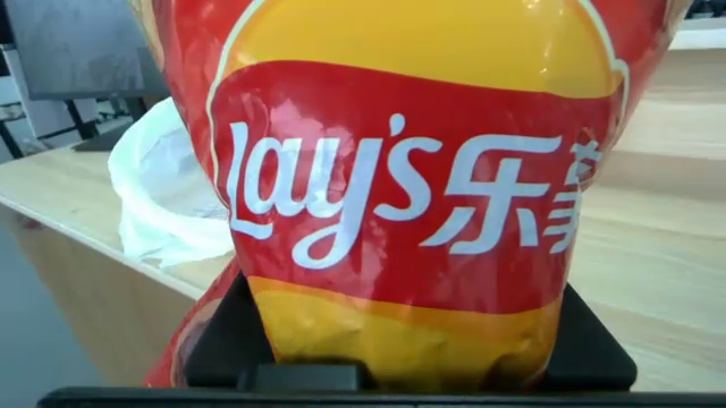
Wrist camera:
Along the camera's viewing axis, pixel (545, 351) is 66 millimetres out.
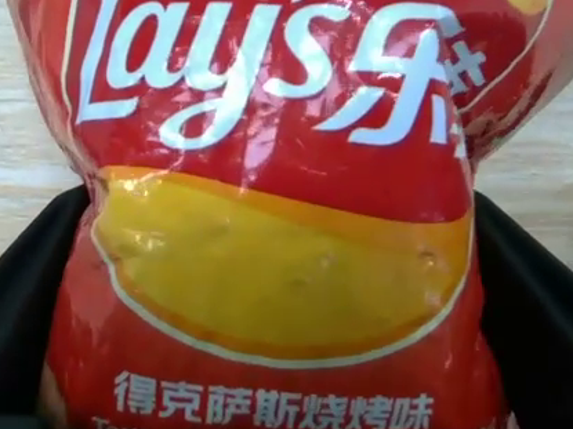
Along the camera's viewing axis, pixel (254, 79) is 62 millimetres out.
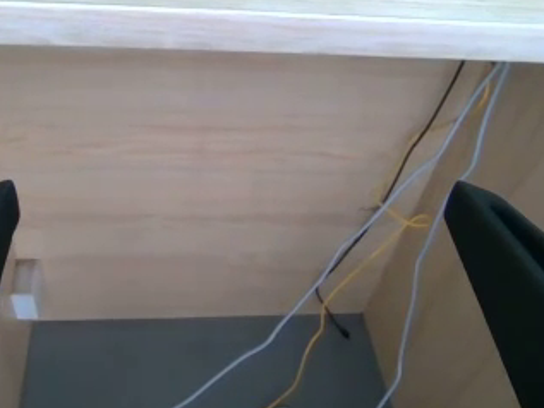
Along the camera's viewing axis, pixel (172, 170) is 842 millimetres out.
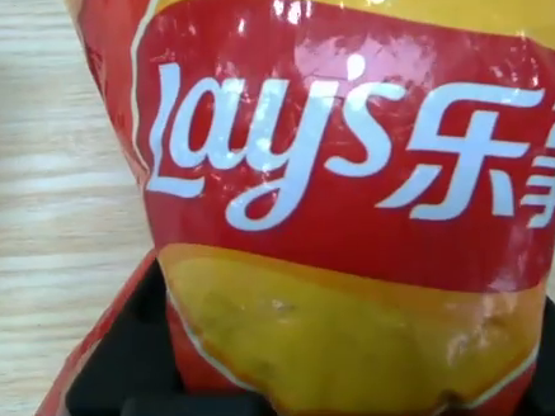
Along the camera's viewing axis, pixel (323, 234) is 55 millimetres out.
